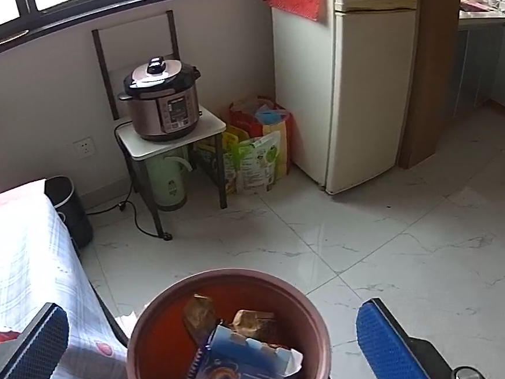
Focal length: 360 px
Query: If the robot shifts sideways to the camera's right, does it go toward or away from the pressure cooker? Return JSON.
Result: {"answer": "away from"}
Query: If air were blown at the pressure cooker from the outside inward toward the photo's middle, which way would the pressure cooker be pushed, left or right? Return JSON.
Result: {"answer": "right"}
